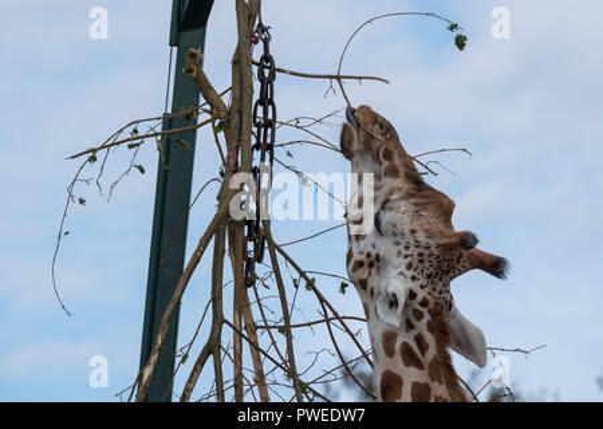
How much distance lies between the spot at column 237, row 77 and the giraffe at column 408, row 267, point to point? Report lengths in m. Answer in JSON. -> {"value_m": 1.2}
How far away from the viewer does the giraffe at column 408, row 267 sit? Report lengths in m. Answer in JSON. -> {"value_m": 4.0}
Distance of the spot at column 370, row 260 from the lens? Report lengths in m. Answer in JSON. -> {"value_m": 4.1}
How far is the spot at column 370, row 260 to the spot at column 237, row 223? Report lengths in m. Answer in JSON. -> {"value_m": 0.8}
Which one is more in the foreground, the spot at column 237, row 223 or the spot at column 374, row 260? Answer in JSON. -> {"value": "spot at column 374, row 260"}
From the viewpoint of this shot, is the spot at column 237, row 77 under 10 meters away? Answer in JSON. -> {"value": true}
